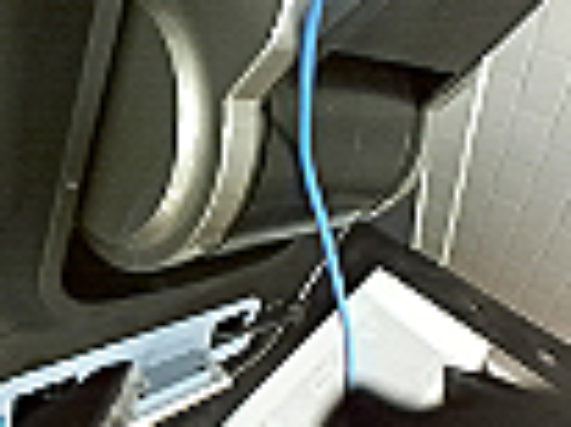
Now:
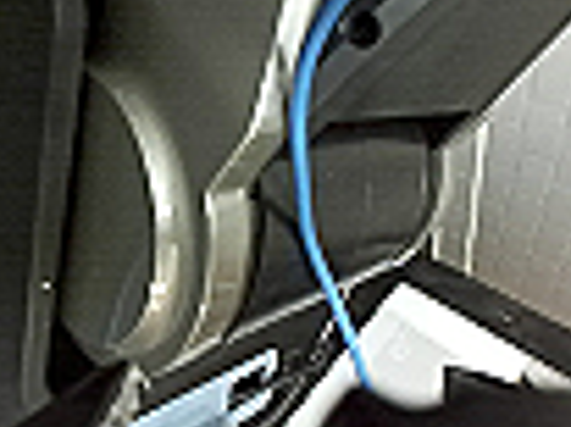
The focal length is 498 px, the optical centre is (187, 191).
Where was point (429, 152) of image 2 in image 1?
[415, 110]
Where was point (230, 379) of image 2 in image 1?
[213, 318]
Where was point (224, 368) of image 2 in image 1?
[208, 307]
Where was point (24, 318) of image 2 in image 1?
[49, 212]
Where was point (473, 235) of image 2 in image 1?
[451, 235]
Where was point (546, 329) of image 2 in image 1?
[508, 320]
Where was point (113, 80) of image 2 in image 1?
[151, 2]
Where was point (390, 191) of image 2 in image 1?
[379, 136]
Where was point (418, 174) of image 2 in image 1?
[403, 128]
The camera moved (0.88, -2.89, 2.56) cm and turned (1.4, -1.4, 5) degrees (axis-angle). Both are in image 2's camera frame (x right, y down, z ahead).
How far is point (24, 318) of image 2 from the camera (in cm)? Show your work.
In image 1: (49, 212)
Lens distortion: small
Corrected for the turn = (49, 212) rotated by (-1.4, 1.4, -5) degrees = (65, 235)
Shift in y = 235 - 318 = -83 px
Pixels from centre = 235 - 191 = 44 px
Depth = (focal length * move down - pixels from centre * move ahead) / shift = (498 * (-2.89) - 44 * 2.56) / (-83) = (-1439.22 - 112.64) / (-83) = -1551.86 / (-83) = 18.7 cm
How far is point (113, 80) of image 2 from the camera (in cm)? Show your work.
In image 1: (151, 2)
Lens distortion: small
Corrected for the turn = (151, 2) rotated by (-1.4, 1.4, -5) degrees = (148, 19)
Shift in y = 19 - 80 = -61 px
Pixels from centre = 19 - 191 = -172 px
Depth = (focal length * move down - pixels from centre * move ahead) / shift = (498 * (-2.89) - (-172) * 2.56) / (-61) = (-1439.22 - (-440.32)) / (-61) = -998.9 / (-61) = 16.4 cm
